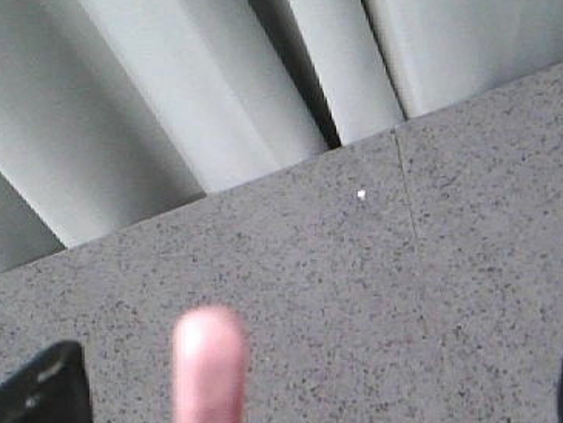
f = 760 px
the spot at pixel (158,388) depth (from camera): 38.4 cm.
range to the spot at pixel (201,371): 8.1 cm.
depth at the spot at pixel (278,278): 39.9 cm.
